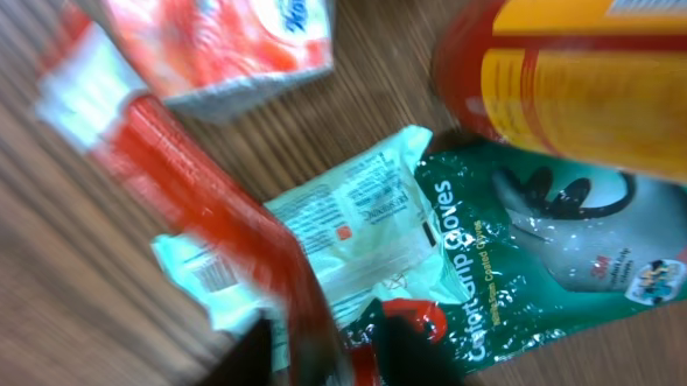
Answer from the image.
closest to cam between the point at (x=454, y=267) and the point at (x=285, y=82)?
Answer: The point at (x=285, y=82).
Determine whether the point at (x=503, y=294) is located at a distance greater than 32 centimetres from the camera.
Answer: No.
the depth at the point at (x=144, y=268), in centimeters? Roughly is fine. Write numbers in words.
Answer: Eighteen centimetres.
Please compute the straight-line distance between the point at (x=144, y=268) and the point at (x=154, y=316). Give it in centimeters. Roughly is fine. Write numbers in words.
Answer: Three centimetres.
